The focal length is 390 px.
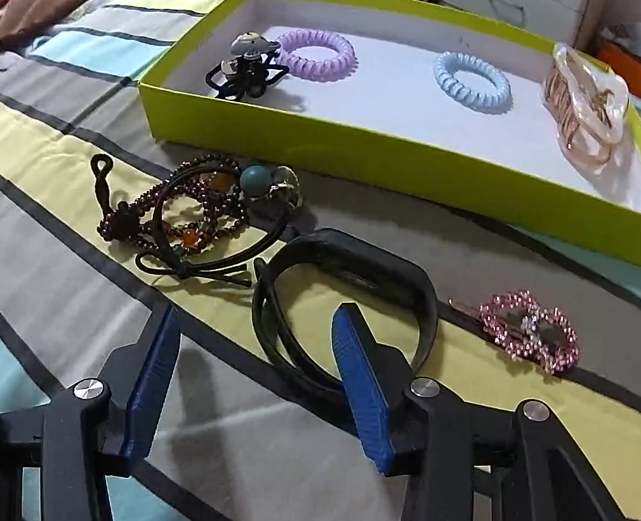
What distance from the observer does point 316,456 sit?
113 millimetres

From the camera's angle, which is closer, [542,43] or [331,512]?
[331,512]

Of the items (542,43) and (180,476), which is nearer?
(180,476)

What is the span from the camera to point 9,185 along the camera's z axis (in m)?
0.159

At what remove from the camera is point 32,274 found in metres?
0.135

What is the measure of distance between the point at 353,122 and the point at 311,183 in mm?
45

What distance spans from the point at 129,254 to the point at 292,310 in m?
0.070

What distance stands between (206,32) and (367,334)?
19.5 centimetres

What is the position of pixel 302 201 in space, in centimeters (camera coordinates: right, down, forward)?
(-0.7, -2.5, 16.2)

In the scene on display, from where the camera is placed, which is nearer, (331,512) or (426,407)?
(426,407)

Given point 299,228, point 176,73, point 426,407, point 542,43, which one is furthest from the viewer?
point 542,43

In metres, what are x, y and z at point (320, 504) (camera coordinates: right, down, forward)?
(0.003, 0.076, 0.105)

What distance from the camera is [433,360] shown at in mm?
132

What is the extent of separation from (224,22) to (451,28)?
155 millimetres

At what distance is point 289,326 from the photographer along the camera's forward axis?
13.5cm

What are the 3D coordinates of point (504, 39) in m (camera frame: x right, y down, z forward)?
(0.135, -0.145, 0.218)

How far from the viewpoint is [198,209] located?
0.159 meters

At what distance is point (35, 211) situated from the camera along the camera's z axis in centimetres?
15.1

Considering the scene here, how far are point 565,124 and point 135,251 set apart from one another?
0.231 m

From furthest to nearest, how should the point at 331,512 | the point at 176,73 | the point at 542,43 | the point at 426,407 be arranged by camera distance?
the point at 542,43
the point at 176,73
the point at 331,512
the point at 426,407

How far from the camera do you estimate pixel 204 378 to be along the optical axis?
123 millimetres

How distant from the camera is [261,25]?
24.3 centimetres

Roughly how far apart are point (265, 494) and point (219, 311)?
6.6 cm
